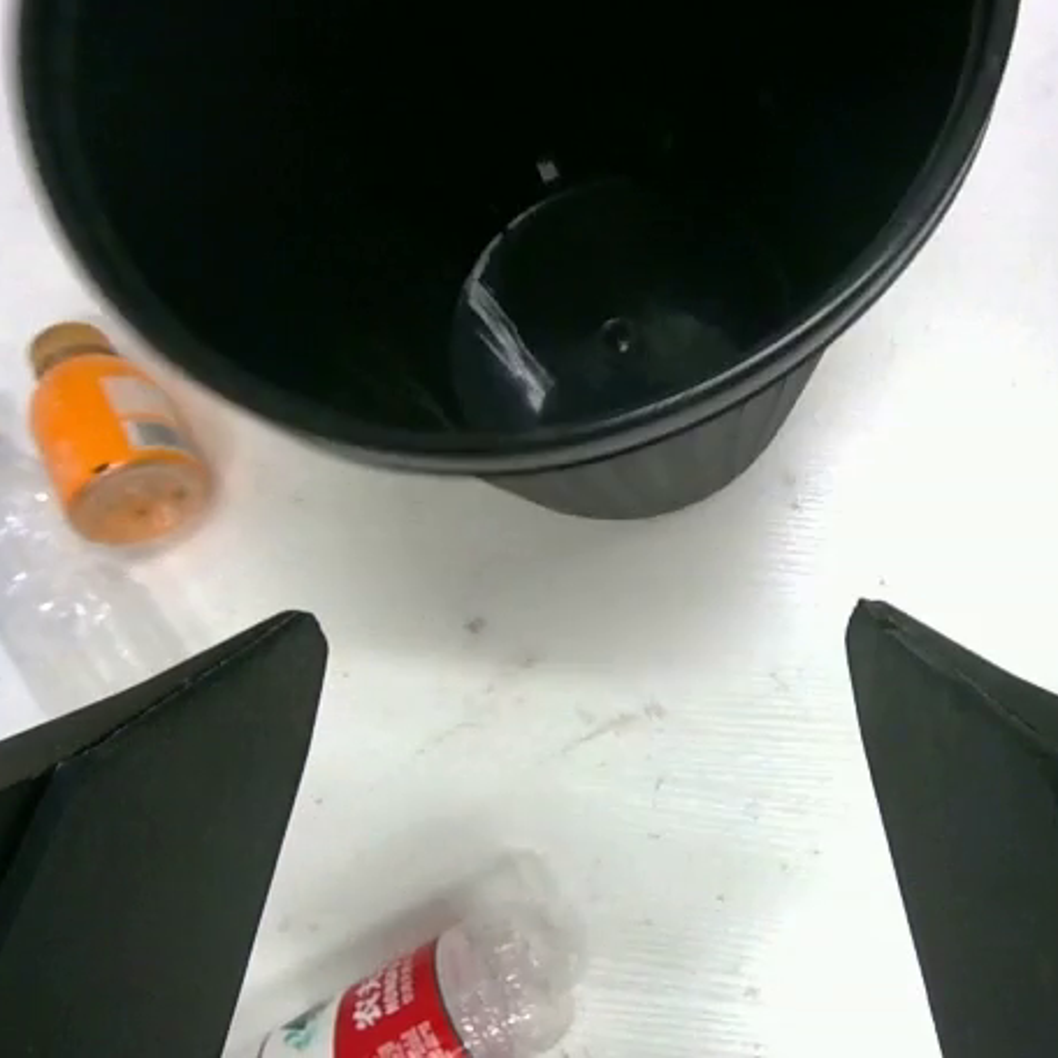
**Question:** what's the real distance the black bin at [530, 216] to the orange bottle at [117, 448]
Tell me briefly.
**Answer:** Looks like 23 cm.

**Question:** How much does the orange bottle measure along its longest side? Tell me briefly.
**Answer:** About 12 cm.

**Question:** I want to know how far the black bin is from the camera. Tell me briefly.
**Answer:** Depth: 48 cm.

